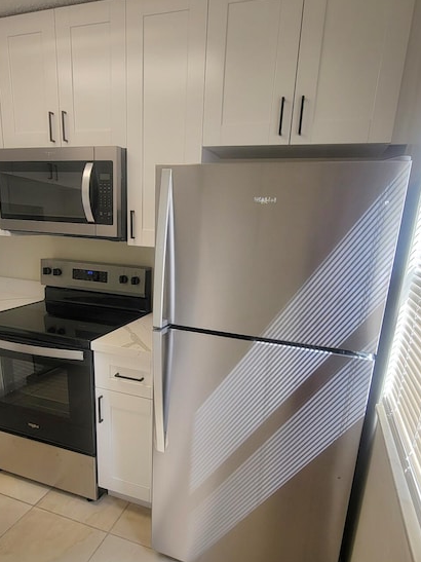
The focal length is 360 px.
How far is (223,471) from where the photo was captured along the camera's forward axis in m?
1.30

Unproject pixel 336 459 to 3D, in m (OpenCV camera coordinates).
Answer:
(0.43, 0.62, 1.18)

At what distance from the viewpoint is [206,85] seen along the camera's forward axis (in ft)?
5.45

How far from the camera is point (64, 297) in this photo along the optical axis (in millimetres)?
2258

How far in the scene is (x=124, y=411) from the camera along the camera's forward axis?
1656 mm

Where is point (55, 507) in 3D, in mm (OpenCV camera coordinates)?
(-826, 1208, 1770)

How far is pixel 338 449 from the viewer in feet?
3.85

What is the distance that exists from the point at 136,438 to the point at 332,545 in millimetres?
942

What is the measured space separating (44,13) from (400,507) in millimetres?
2442

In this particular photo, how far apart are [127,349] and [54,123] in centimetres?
123

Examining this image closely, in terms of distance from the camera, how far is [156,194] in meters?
1.29

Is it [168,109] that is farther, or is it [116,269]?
[116,269]

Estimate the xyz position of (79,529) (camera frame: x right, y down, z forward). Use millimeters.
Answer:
(-651, 1235, 1635)

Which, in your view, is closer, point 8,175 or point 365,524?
point 365,524

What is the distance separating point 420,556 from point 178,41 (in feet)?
6.38

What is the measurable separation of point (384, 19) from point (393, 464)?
151 centimetres

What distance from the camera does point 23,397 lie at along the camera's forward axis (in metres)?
1.82

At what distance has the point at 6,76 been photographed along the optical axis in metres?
1.99

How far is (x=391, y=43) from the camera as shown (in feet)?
4.67

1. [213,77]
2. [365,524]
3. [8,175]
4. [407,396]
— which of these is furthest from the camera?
[8,175]

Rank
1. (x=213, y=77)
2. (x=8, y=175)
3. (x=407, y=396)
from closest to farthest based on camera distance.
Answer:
1. (x=407, y=396)
2. (x=213, y=77)
3. (x=8, y=175)

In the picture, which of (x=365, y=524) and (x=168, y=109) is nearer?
(x=365, y=524)

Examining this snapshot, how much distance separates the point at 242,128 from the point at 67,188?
89cm
